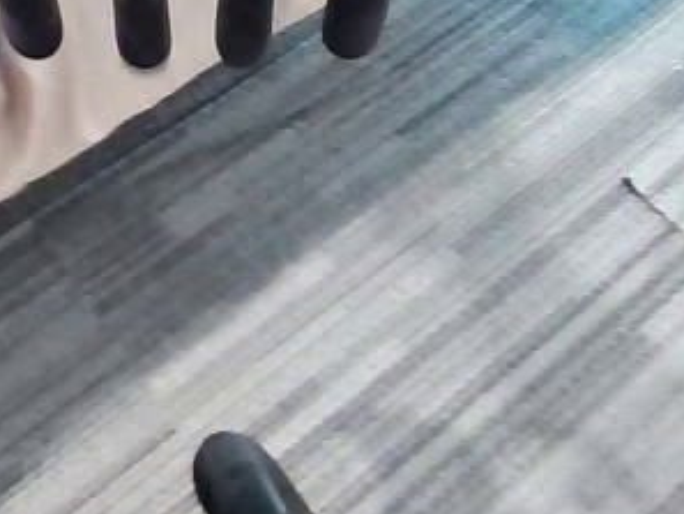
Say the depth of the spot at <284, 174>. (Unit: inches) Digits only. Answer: 27.6
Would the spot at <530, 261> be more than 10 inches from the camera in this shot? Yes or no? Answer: Yes.
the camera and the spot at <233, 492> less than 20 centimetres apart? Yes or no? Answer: No.
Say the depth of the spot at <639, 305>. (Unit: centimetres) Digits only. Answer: 68.6
